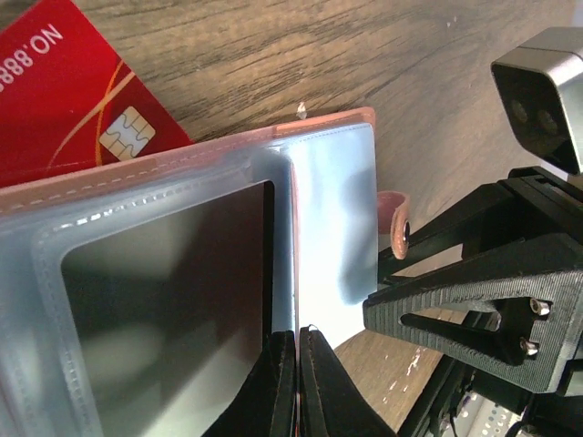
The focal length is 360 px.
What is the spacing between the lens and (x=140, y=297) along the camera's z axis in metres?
0.086

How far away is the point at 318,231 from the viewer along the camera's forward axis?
12.8cm

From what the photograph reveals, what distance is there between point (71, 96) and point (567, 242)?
0.152m

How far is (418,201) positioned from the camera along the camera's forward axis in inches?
8.47

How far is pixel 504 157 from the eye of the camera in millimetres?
339

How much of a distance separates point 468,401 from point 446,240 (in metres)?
0.406

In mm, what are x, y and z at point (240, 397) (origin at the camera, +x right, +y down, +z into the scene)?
(-9, 30, 61)

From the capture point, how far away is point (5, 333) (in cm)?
6.8

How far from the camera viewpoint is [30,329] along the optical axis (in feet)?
0.230

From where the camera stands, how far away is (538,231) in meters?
0.145

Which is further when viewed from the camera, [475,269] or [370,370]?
[370,370]

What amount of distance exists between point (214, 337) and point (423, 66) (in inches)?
6.23

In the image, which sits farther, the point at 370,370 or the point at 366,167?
the point at 370,370

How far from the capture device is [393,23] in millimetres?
148

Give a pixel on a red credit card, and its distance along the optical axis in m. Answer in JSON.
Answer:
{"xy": [64, 100], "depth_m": 0.069}

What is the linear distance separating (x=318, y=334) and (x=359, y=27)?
0.112m

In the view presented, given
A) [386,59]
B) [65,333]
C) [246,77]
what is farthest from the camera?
[386,59]

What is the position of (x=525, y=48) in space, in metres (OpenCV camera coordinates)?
(0.086, -0.065, 0.132)
